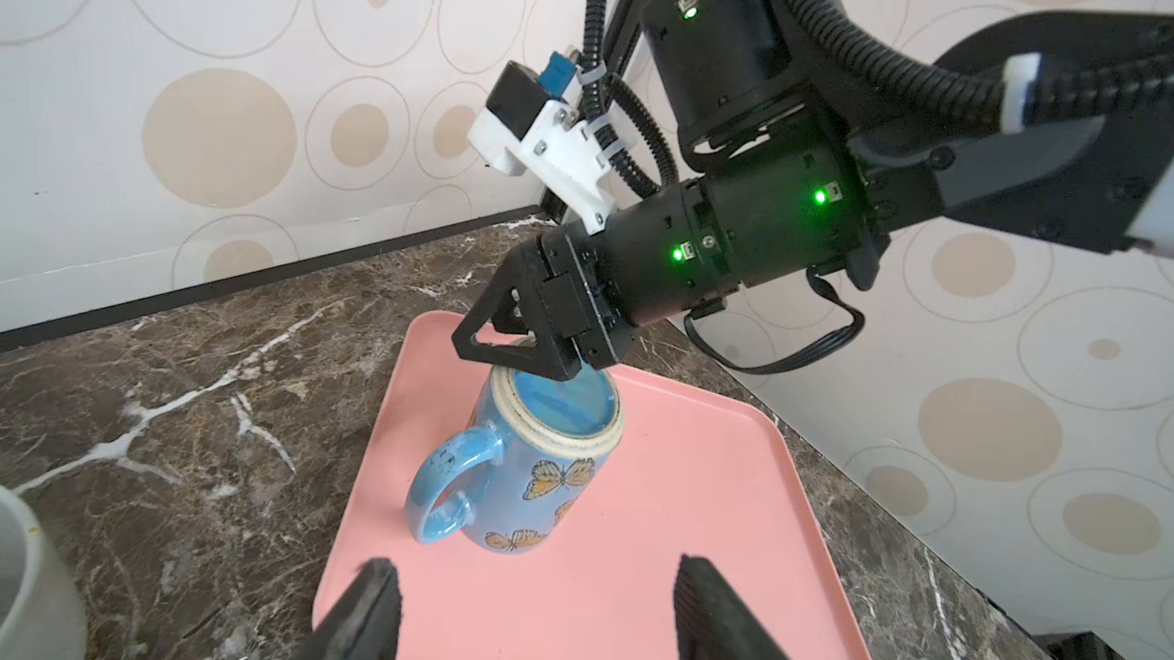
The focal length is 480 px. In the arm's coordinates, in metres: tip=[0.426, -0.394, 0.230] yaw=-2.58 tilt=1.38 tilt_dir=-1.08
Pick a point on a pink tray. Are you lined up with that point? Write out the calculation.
Pink tray: pixel (598, 625)
Where the gripper would land, going straight down: below the picture
Gap right in the picture: about 0.115 m
Gap up in the picture: about 0.080 m
Picture right, in the arm's axes = (cos(yaw), sin(yaw)) = (cos(-2.58), sin(-2.58)) = (-0.846, -0.533)
Picture up, in the arm's axes = (-sin(yaw), cos(yaw)) = (0.533, -0.846)
Move = gap right * picture right + gap up * picture up = 0.115 * (-0.846, -0.533) + 0.080 * (0.533, -0.846) = (-0.055, -0.129) m
Target = tip + move = (0.426, -0.394) + (-0.055, -0.129) = (0.371, -0.523) m
Length of the move = sqrt((-0.055)^2 + (-0.129)^2) = 0.140 m
Lined up (within 0.02 m)? 0.140 >= 0.02, so no
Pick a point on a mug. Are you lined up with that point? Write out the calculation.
Mug: pixel (541, 479)
Where the gripper would land, going straight down: below the picture
Gap right in the picture: about 0.046 m
Gap up in the picture: about 0.108 m
Picture right, in the arm's axes = (cos(yaw), sin(yaw)) = (cos(-2.58), sin(-2.58)) = (-0.846, -0.533)
Picture up, in the arm's axes = (-sin(yaw), cos(yaw)) = (0.533, -0.846)
Move = gap right * picture right + gap up * picture up = 0.046 * (-0.846, -0.533) + 0.108 * (0.533, -0.846) = (0.019, -0.116) m
Target = tip + move = (0.426, -0.394) + (0.019, -0.116) = (0.445, -0.510) m
Length of the move = sqrt(0.019^2 + (-0.116)^2) = 0.118 m
Lined up (within 0.02 m)? 0.118 >= 0.02, so no
